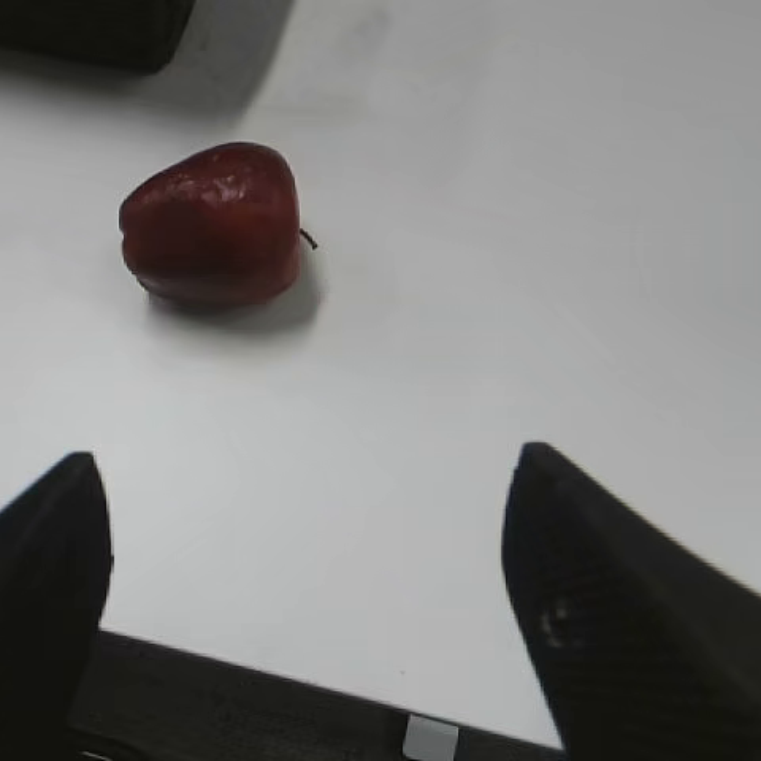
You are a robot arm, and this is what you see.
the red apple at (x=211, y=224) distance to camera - 32.1 centimeters
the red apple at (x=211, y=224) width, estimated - 7.9 centimeters
